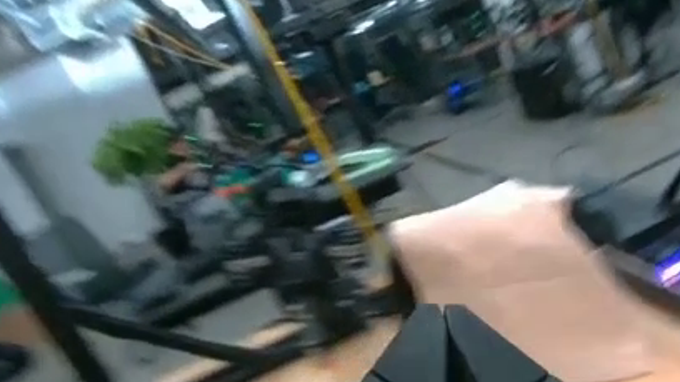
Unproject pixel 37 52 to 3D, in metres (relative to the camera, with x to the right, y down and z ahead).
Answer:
(-2.332, -1.064, 4.582)

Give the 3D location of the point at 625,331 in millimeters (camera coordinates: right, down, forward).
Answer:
(293, 142, 516)

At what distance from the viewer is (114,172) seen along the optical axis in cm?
157.5

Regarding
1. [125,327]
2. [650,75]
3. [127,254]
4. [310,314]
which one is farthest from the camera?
[650,75]

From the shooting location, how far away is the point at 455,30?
563.2cm

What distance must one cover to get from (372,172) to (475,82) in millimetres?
4928

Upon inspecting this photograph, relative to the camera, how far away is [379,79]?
18.588 feet

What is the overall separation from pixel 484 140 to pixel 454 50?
1.092 metres

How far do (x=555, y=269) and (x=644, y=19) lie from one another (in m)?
5.268

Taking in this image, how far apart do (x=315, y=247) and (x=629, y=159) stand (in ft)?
11.179

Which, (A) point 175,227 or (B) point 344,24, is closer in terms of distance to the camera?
(A) point 175,227

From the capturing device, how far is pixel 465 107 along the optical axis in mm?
6006

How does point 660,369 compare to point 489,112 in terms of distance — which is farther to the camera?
point 489,112

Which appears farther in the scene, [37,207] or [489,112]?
[489,112]

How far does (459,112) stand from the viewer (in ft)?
19.915

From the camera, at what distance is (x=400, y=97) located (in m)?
5.801

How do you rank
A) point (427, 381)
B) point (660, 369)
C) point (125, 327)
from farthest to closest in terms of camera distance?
point (125, 327), point (660, 369), point (427, 381)

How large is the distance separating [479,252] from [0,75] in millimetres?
4919

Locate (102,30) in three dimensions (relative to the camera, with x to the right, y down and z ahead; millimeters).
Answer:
(-1872, -1264, 4656)

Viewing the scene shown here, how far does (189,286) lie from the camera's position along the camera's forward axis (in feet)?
4.283

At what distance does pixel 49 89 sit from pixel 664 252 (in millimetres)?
4664

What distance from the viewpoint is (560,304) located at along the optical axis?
0.519 m

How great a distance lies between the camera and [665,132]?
362.2cm
